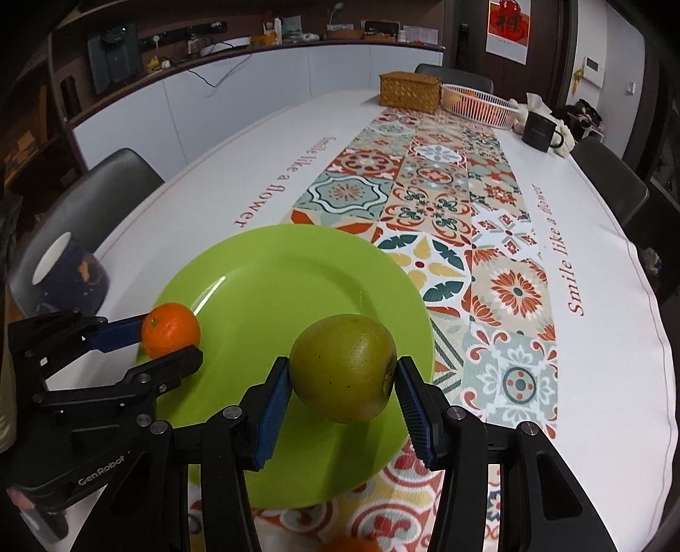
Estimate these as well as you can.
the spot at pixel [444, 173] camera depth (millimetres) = 334
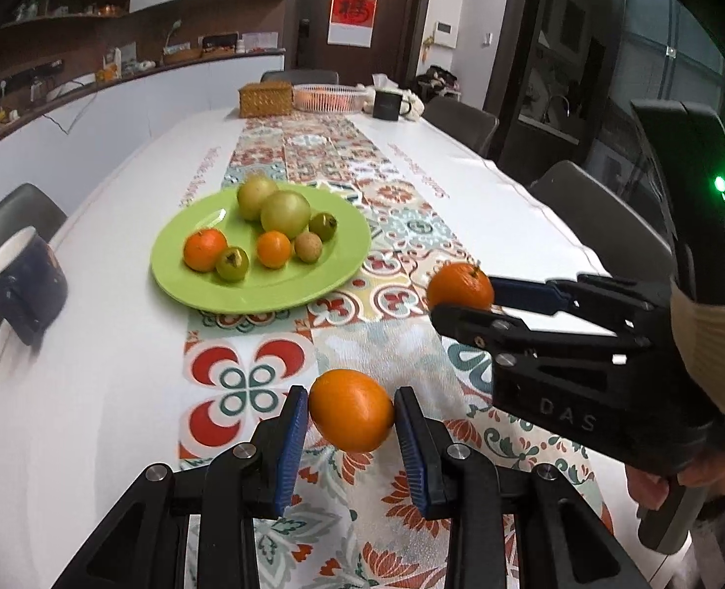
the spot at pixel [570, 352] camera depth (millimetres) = 92
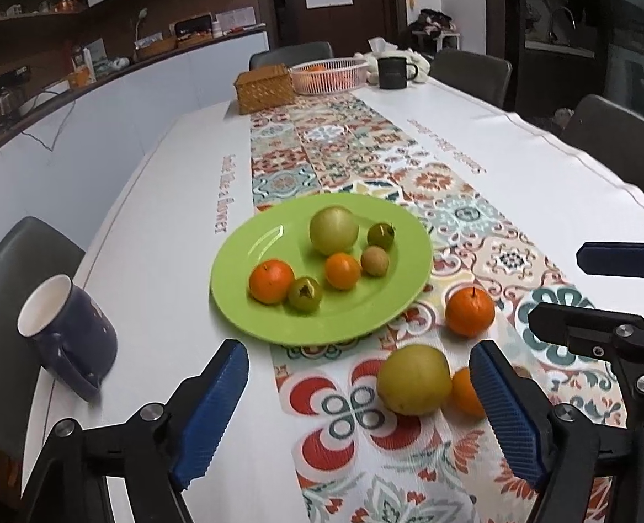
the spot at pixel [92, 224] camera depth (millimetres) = 1160
